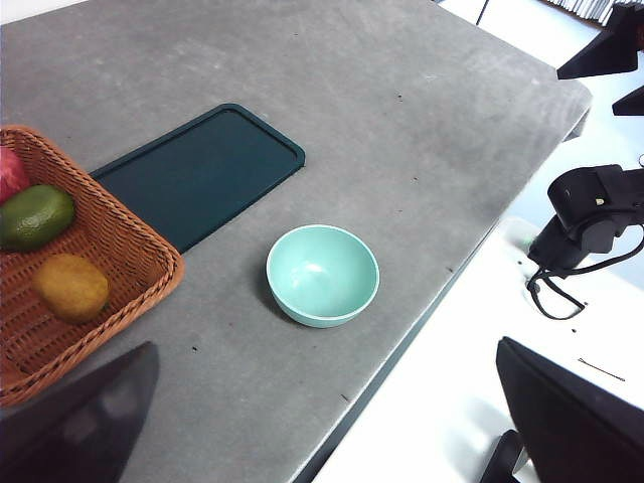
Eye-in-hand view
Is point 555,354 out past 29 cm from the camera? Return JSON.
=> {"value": true}
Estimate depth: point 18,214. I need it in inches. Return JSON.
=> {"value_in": 17.7}
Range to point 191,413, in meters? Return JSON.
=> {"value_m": 0.424}
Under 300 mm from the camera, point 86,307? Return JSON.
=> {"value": false}
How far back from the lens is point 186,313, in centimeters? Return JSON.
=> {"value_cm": 48.3}
